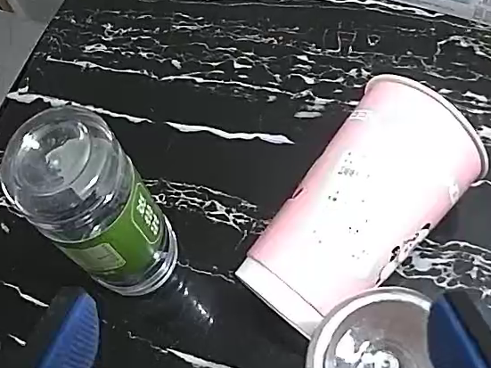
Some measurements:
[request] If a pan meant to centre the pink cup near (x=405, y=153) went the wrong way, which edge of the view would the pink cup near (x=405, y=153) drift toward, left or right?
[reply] right
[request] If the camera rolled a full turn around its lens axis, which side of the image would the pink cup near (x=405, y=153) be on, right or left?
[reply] right
